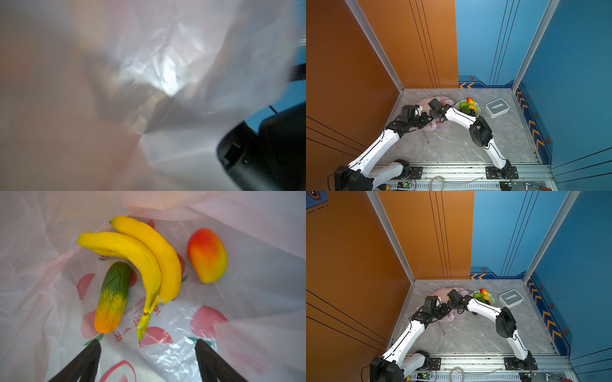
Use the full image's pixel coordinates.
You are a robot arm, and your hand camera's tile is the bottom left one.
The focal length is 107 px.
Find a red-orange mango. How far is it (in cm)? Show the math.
Position in the image: (206, 255)
Endpoints: (195, 231), (220, 277)
Size in the image = sqrt((220 - 195)^2 + (277 - 231)^2) = 52 px
Physical size: about 7.9 cm
Depth = focal length * physical size / size in the image = 107 * 7.9 / 52 = 16.3 cm
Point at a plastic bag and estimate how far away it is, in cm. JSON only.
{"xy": [248, 290], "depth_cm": 17.3}
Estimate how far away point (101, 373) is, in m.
0.19
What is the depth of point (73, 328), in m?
0.23
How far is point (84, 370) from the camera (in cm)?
7.1
